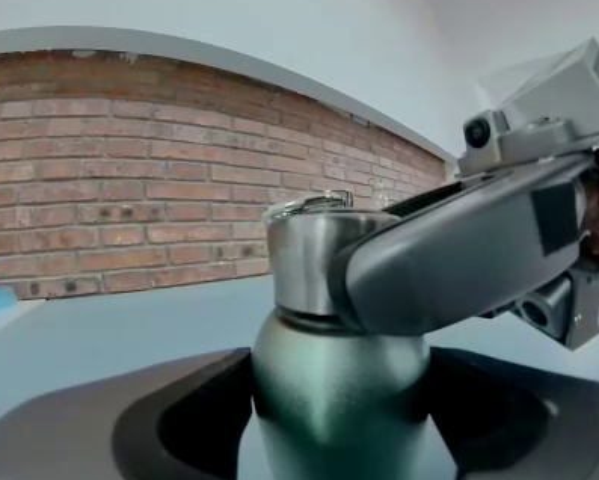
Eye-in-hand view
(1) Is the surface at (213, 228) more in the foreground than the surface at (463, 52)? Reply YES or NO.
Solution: YES
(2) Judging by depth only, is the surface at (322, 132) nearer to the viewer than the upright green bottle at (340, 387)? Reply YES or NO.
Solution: NO
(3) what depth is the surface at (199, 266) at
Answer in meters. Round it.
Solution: 0.63
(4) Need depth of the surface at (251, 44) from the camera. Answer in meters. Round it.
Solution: 0.55
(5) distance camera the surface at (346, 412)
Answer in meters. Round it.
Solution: 0.07
